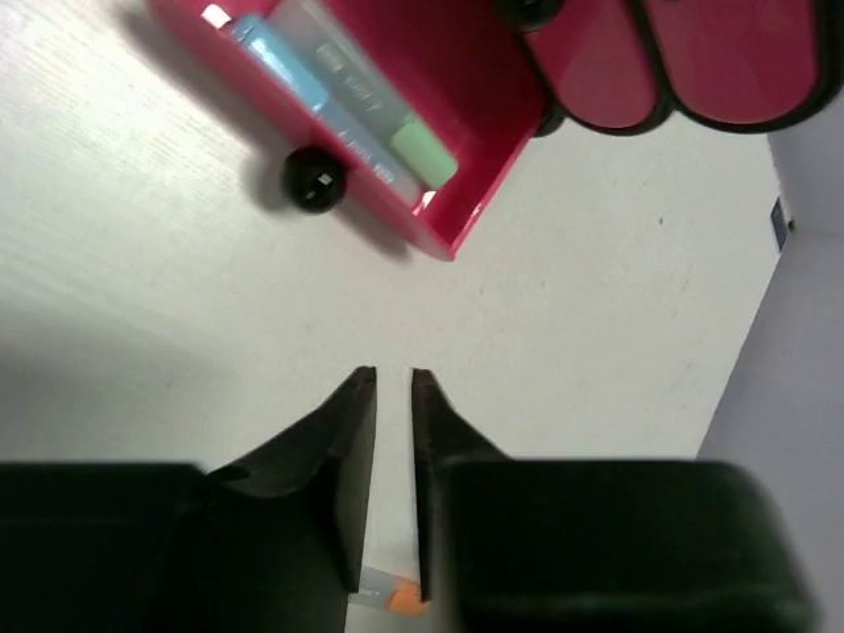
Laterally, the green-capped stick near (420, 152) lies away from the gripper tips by 0.8 cm right.
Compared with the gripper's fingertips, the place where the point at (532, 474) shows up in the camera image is lower.
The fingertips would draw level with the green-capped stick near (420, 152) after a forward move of 15.6 cm.
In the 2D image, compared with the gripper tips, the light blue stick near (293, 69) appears higher.
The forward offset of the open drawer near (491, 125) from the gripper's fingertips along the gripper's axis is 19.4 cm.
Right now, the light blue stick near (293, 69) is 14.7 cm from the gripper tips.
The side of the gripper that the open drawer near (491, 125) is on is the right.
